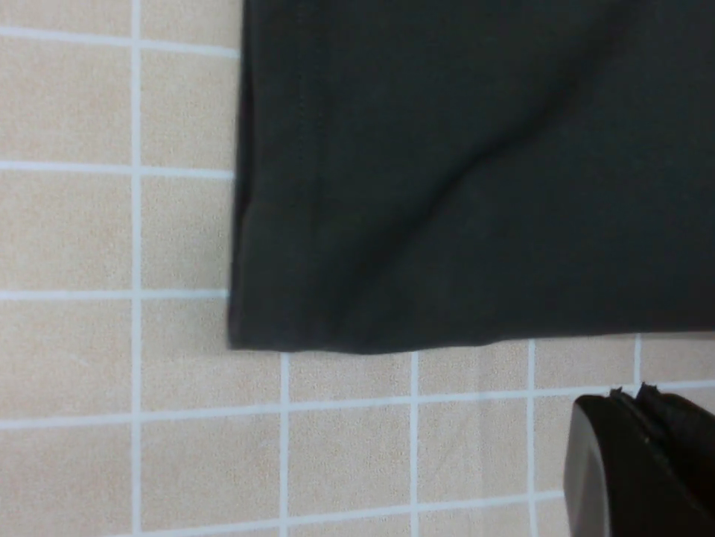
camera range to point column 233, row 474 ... 22.7 cm
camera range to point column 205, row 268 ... 22.2 cm
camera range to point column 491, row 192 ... 23.9 cm
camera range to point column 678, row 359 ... 27.5 cm
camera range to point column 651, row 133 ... 25.1 cm
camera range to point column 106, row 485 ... 21.6 cm
